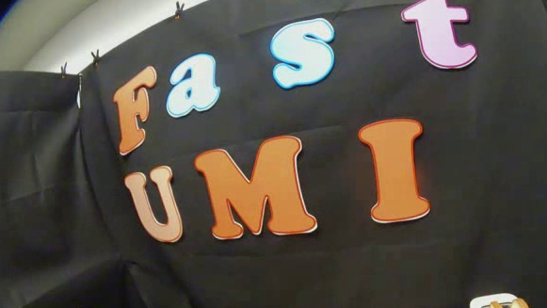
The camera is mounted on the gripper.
<question>Is the point at 406,0 less than 130 centimetres from the camera? True or false?</question>
<answer>True</answer>
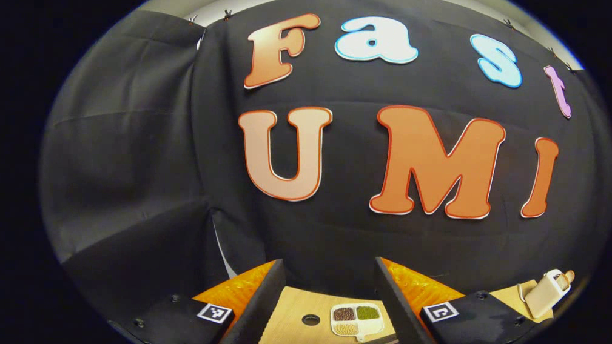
<question>Is the point at 329,143 less than 60 centimetres from the camera? True or false?</question>
<answer>True</answer>
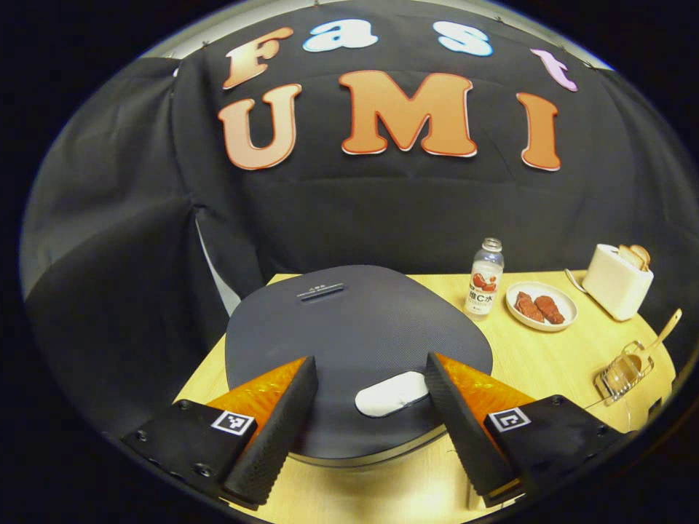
<question>Is the point at 355,262 less than 37 centimetres from the camera? True or false?</question>
<answer>False</answer>
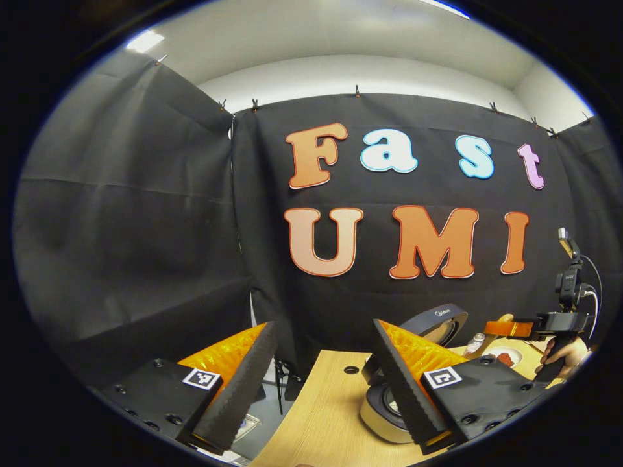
<question>Is the point at 400,112 less than 30 centimetres from the camera? True or false?</question>
<answer>False</answer>
